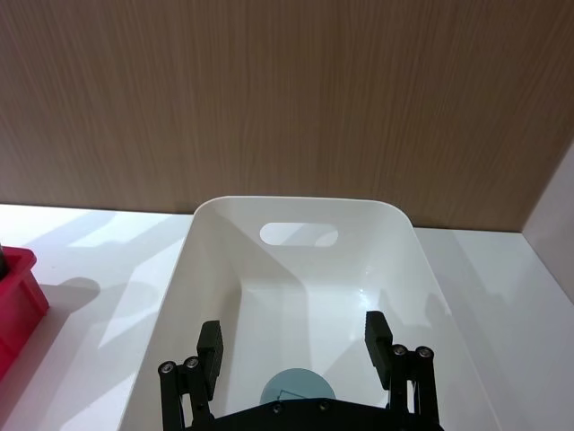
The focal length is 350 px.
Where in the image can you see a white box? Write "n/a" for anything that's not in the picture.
(x=296, y=211)

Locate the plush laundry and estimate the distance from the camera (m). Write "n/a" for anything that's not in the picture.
n/a

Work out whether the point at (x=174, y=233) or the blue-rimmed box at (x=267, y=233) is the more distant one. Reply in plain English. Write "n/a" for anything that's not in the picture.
n/a

